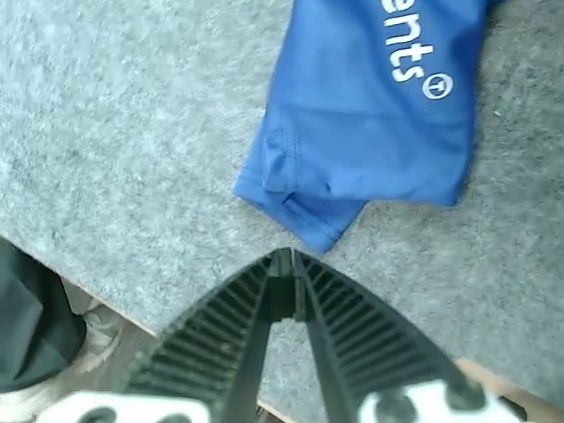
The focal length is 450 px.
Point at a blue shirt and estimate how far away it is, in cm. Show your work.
Position in the image: (386, 112)
Edges: (289, 25), (475, 110)
Size in the image = sqrt((475 - 289)^2 + (110 - 25)^2) = 205 px
True size ≈ 10.5 cm
Depth = focal length * true size / size in the image = 450 * 10.5 / 205 = 23.0 cm
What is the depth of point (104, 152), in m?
0.294
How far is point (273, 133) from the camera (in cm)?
25.0
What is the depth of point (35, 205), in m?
0.305
